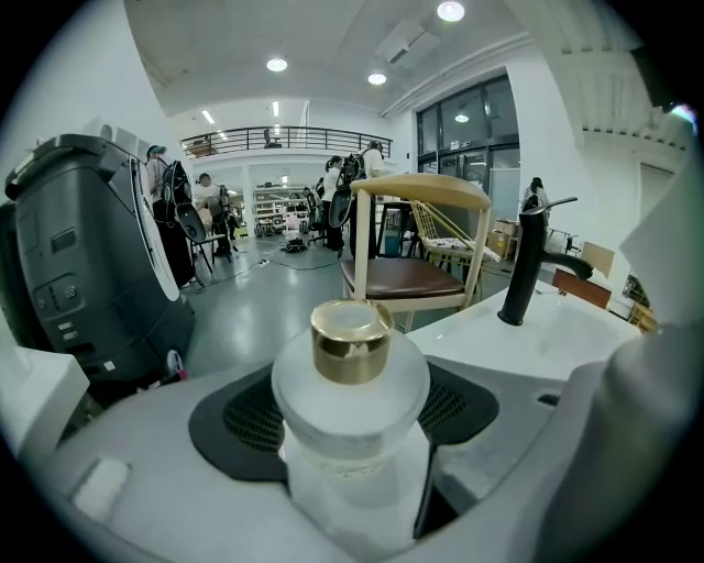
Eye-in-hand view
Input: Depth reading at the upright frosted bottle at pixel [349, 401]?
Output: ~64 mm
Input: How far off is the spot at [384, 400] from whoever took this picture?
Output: ~65 mm
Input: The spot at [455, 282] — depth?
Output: ~487 mm
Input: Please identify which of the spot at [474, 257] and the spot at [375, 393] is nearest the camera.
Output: the spot at [375, 393]
